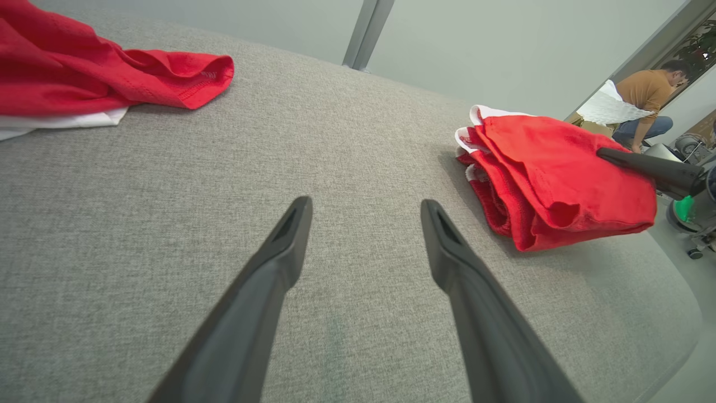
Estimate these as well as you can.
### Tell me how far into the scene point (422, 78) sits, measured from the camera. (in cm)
The photo places point (422, 78) at a depth of 73.8 centimetres.

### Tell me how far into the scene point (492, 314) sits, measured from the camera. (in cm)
The photo places point (492, 314) at a depth of 6.5 centimetres.

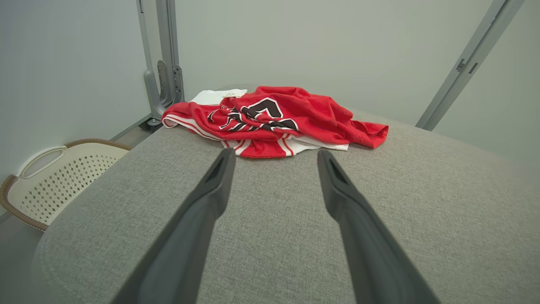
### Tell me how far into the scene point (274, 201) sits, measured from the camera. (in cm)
The photo places point (274, 201) at a depth of 22.4 centimetres.

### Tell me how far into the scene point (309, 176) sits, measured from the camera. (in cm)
The photo places point (309, 176) at a depth of 25.7 centimetres.

